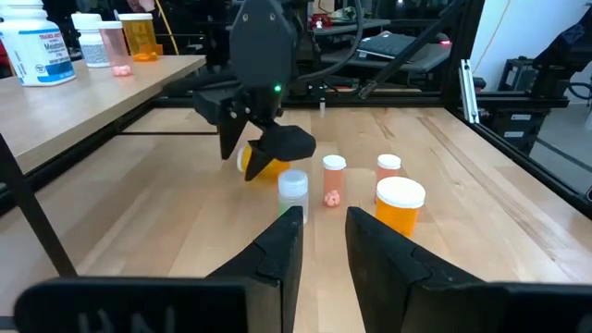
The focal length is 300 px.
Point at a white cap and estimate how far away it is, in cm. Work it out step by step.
Pixel: (400, 191)
Opposite edges: (376, 190), (424, 194)
Apparent size = √((424 − 376)² + (194 − 190)²) = 48 px
Actual size ≈ 4.4 cm
Distance = focal length × actual size / apparent size = 300 × 4.4 / 48 = 27.5 cm
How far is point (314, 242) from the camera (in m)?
0.315
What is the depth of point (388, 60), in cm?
79.2
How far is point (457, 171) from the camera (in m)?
0.440
